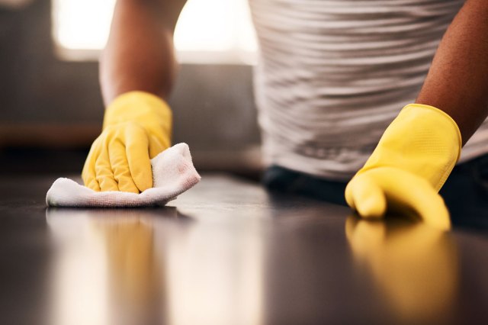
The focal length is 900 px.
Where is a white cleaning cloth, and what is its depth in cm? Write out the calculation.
Location: (163, 189)
Edges: (47, 204), (195, 171)
Apparent size = √((195 - 47)² + (204 - 171)²) = 152 px
True size ≈ 22.0 cm
Depth = focal length × true size / apparent size = 900 × 22.0 / 152 = 130.3 cm
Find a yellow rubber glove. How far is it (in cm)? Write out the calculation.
Location: (409, 168)
Edges: (374, 217), (446, 114)
Apparent size = √((446 - 374)² + (217 - 114)²) = 126 px
True size ≈ 18.0 cm
Depth = focal length × true size / apparent size = 900 × 18.0 / 126 = 128.6 cm
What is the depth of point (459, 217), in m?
1.676
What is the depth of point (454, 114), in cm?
130.9
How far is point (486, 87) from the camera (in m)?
1.321
